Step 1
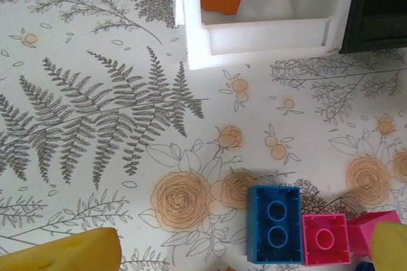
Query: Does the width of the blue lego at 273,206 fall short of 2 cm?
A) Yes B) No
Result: B)
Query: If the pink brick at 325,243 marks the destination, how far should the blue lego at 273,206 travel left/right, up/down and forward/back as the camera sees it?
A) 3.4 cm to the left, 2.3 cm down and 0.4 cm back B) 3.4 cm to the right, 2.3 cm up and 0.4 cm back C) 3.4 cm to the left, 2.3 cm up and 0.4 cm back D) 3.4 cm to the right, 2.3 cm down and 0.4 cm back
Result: D)
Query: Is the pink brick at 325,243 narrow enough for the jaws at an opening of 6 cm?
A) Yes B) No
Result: A)
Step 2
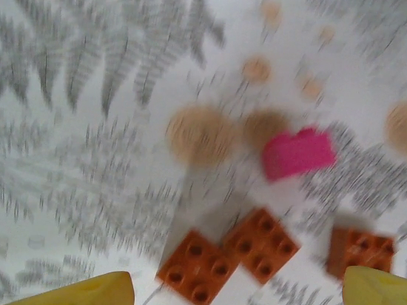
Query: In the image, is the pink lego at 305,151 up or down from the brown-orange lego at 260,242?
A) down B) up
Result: B)
